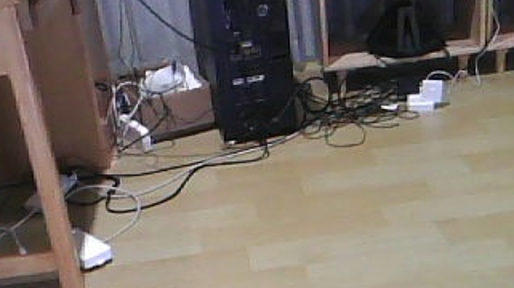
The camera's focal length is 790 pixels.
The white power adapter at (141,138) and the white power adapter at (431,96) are 99 cm apart.
